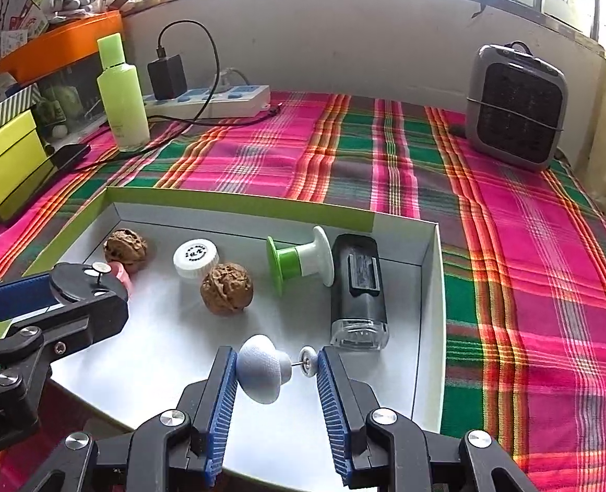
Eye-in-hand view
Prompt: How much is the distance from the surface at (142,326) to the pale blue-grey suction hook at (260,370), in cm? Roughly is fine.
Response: 10cm

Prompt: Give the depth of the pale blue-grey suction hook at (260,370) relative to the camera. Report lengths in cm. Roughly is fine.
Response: 10cm

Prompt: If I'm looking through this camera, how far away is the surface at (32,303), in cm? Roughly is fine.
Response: 12cm

